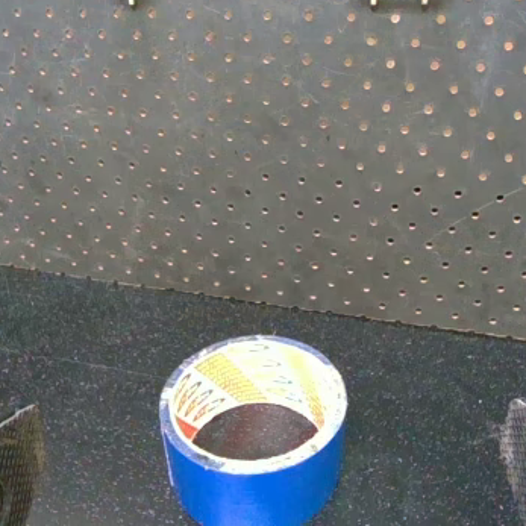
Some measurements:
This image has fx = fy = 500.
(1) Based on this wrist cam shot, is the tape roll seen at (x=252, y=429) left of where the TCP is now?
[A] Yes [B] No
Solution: A
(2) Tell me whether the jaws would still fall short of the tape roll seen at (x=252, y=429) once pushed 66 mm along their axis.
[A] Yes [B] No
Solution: A
